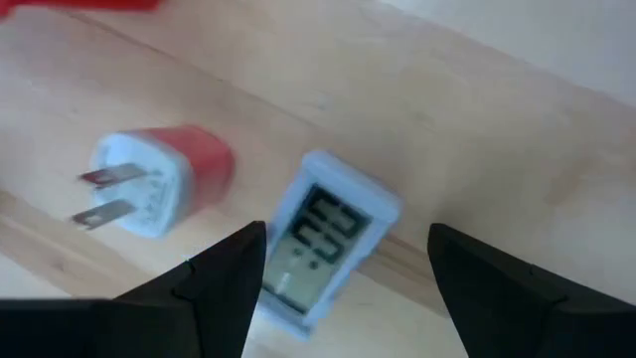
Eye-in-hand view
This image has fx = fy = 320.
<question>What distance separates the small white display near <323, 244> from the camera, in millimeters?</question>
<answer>About 108mm.</answer>
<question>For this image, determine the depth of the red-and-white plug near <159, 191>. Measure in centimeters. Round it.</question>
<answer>10cm from the camera.</answer>
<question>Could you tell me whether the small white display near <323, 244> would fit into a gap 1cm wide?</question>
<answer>no</answer>
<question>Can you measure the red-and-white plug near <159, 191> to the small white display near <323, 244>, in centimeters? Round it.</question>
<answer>My estimate is 5cm.</answer>
